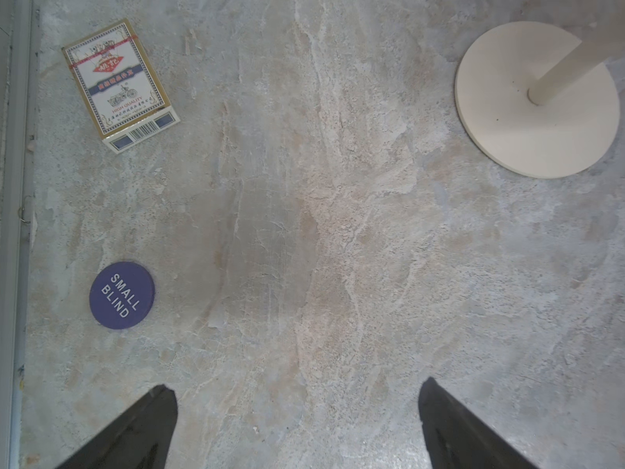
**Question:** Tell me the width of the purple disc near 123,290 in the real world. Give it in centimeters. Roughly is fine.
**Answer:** Roughly 5 cm.

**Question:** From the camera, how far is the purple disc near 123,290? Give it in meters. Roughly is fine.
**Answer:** Close to 0.20 m.

